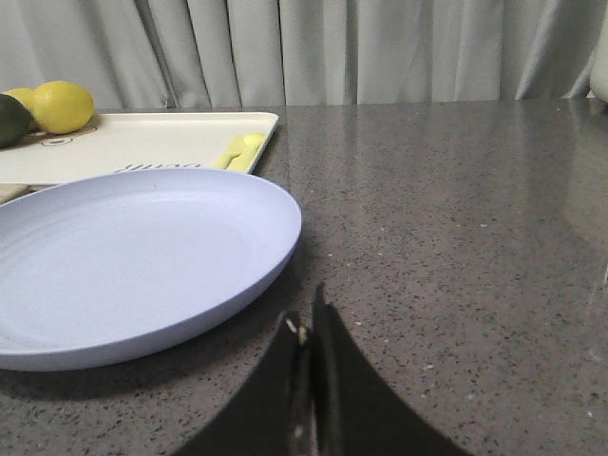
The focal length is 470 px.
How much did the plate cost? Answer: Can't tell from the photo
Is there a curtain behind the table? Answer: Yes, a pale, pleated curtain hangs behind the table.
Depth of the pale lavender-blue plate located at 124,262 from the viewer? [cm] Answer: That's 31.2 centimeters.
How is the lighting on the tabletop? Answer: Soft and fairly even
